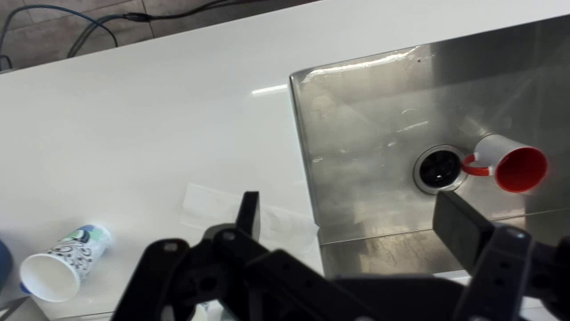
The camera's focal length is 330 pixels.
does the desk located at (177, 133) exceed 68 cm in distance from the camera
Yes or no?
No.
How far is the spot at (216, 269) from me, looking through this camera in cm?
11.2 cm.
What depth would a depth sensor at the camera report for the spot at (107, 59) in cm?
49.2 cm.
The spot at (91, 192) closer than 40 cm to the lens? Yes or no?
No.
Estimate, in the real 3D scene, the distance from the desk located at (177, 133) to the spot at (217, 199). [cm]
12.8 cm.
